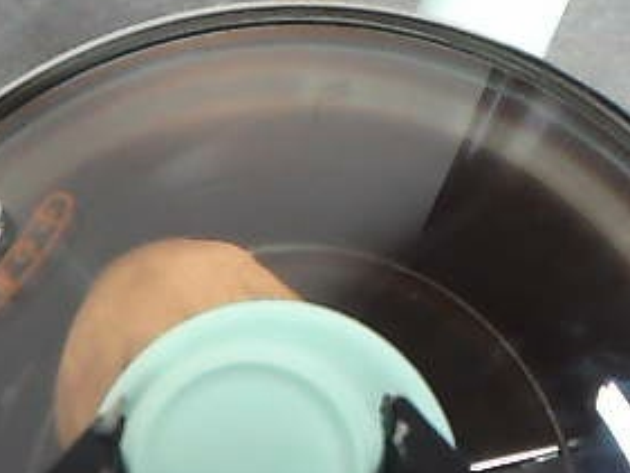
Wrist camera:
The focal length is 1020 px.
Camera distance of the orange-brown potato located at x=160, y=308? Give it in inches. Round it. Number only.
6

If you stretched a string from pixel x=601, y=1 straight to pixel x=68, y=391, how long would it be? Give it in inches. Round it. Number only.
9

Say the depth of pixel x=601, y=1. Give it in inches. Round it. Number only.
13

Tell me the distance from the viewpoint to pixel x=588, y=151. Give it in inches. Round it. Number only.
7

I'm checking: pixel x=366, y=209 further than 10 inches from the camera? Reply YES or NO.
NO

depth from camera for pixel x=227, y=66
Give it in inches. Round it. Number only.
7

